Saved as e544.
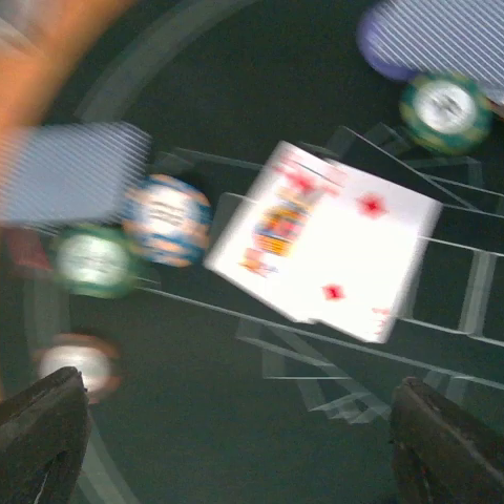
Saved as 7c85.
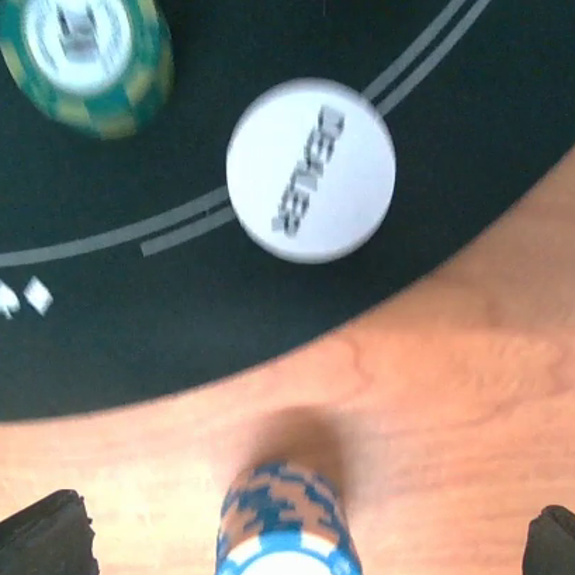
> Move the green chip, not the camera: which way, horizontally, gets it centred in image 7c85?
right
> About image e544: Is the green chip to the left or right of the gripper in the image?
right
